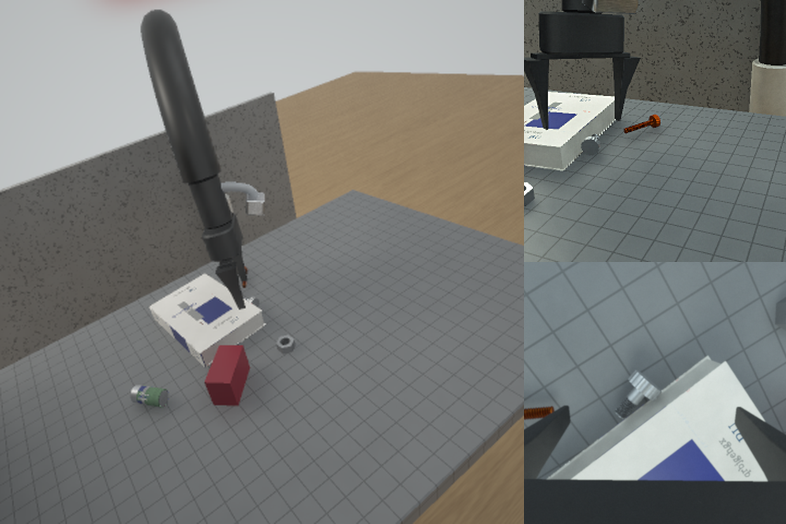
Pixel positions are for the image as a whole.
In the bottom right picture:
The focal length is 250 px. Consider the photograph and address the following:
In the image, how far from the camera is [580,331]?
171 mm

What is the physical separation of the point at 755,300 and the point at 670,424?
4.28 inches

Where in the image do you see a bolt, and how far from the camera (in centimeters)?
(637, 393), 17.0 centimeters

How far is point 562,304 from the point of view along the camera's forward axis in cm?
16.5

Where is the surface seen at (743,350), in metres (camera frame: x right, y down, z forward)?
(0.067, -0.032, 0.192)

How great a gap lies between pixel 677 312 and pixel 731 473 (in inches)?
4.65

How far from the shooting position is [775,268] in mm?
179

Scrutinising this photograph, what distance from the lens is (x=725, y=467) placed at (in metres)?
0.177

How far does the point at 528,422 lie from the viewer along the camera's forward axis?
18.1cm

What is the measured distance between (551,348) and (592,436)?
70 mm

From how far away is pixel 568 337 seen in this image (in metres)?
0.170

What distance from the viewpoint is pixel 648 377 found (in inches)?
7.31

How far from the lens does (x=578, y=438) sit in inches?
7.47

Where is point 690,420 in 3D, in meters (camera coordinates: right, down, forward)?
(0.023, 0.018, 0.164)

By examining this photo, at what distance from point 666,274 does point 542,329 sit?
90 millimetres
